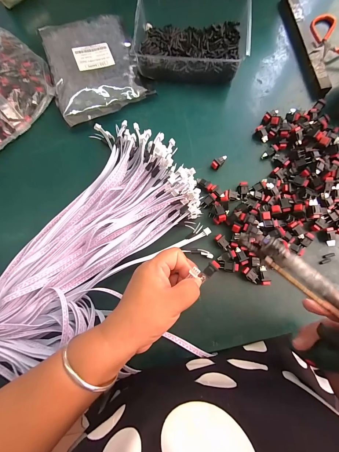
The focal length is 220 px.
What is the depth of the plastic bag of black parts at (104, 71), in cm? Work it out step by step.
Endpoints: (79, 20), (110, 114)
Actual size ≈ 17.2 cm
Size in the image = √((110 − 79)² + (114 − 20)²) = 99 px
Depth = focal length × actual size ÷ size in the image = 220 × 17.2 ÷ 99 = 38.2 cm
